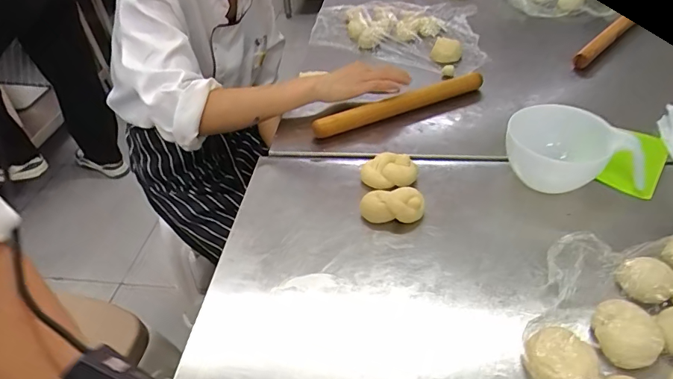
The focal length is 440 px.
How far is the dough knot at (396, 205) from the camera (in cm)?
51.4
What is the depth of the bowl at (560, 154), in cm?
51.0
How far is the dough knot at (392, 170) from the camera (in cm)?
55.6
